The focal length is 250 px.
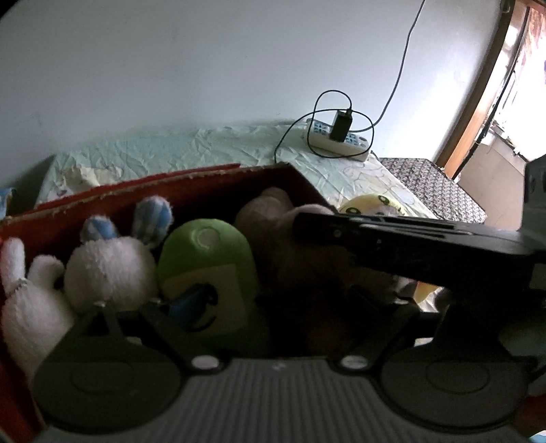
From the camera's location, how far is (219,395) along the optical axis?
1.73 inches

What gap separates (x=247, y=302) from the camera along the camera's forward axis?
0.154m

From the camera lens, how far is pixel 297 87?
1.857 ft

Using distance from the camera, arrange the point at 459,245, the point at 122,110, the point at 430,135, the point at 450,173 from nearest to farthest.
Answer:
the point at 459,245 < the point at 122,110 < the point at 430,135 < the point at 450,173

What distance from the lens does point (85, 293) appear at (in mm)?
117

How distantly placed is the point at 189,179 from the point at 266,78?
43.9 cm

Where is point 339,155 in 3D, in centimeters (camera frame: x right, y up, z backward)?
(13.5, 16.6, -56.9)

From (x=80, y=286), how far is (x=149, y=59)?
43.9cm

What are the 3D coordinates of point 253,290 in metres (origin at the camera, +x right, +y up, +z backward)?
(-0.018, -0.041, -0.159)

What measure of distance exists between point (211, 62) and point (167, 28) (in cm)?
12.4

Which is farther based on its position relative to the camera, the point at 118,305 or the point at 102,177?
the point at 102,177

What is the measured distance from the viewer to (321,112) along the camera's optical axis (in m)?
0.651

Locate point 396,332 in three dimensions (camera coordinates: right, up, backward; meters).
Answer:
(0.037, -0.034, -0.072)

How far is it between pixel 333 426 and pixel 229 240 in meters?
0.133

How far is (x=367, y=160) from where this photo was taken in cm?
59.3

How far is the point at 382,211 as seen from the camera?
1.001ft

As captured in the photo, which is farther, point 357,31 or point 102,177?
point 357,31

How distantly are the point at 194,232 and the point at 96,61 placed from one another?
434 millimetres

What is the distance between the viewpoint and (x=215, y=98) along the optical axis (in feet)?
1.604

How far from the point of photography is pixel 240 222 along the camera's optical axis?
0.199 m

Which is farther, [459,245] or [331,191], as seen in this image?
[331,191]

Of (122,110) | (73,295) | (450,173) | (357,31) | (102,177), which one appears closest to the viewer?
(73,295)

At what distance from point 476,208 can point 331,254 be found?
1200mm
